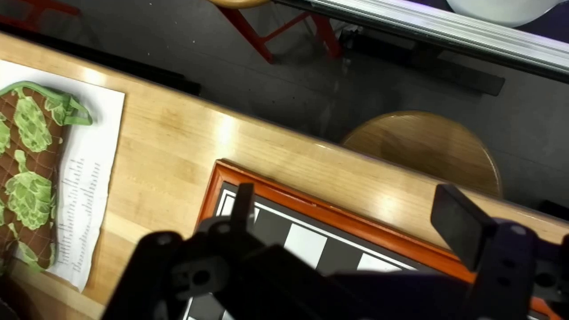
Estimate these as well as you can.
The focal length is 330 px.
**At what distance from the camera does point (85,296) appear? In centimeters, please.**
46.1

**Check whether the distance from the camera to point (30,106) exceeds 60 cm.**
no

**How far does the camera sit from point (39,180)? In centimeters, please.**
43.2

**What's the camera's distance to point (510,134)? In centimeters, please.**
106.1

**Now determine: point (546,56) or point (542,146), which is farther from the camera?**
point (542,146)

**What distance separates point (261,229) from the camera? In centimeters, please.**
36.4

